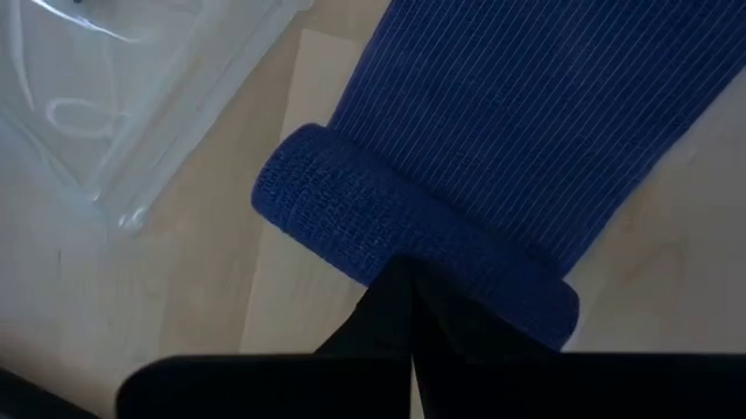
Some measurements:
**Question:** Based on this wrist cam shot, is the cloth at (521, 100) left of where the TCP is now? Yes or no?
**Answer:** no

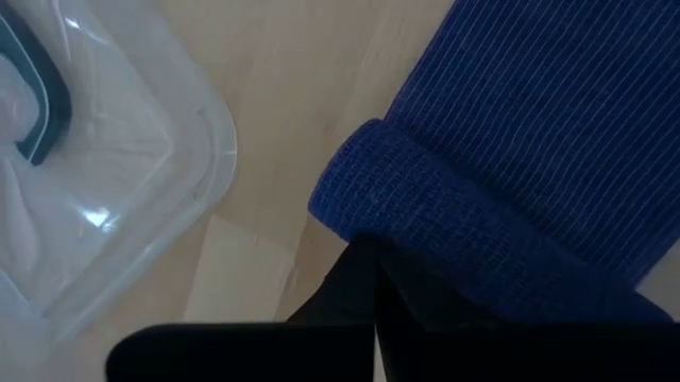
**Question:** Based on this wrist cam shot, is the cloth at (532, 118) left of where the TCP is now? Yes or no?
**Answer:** no

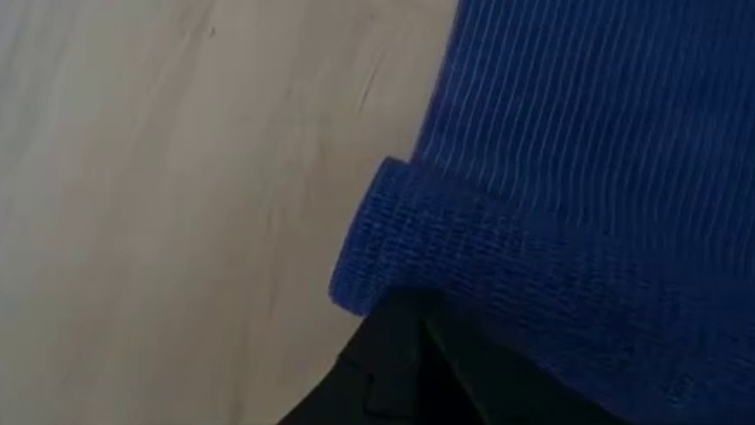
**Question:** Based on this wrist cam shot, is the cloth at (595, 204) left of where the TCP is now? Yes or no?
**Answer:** no

